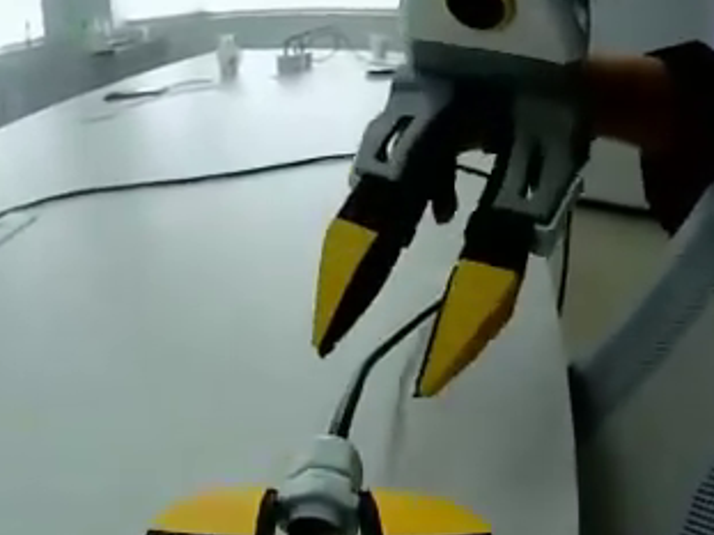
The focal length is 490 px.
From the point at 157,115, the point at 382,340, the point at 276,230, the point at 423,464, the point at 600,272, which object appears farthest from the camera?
the point at 600,272

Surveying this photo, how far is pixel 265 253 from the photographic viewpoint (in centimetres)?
43.9

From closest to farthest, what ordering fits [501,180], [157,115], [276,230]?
1. [501,180]
2. [276,230]
3. [157,115]

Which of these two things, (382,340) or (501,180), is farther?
(382,340)

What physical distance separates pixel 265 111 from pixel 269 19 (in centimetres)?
170.3

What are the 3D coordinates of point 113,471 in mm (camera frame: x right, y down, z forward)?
(-134, 115, 230)

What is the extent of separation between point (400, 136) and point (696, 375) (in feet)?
0.676

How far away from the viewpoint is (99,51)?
227.2 cm

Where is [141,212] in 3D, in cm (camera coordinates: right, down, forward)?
(-24.7, -6.4, 51.8)

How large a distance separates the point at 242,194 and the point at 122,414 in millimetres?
344

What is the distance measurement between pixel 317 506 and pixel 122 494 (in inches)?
6.84

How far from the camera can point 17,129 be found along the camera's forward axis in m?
0.952

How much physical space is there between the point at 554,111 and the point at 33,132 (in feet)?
3.686

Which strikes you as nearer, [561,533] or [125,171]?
[561,533]

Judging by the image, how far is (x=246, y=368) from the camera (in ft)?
1.021

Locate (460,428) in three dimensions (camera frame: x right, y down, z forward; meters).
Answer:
(0.062, 0.095, 0.273)

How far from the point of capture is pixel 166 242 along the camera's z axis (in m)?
0.455

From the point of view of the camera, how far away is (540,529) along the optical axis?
0.693ft

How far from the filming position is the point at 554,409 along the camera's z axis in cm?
28.2

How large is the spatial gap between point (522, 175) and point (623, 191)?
2.507 metres

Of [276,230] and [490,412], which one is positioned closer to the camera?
[490,412]

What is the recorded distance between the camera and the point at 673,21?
1.726 meters

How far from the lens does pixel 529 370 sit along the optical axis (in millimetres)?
315
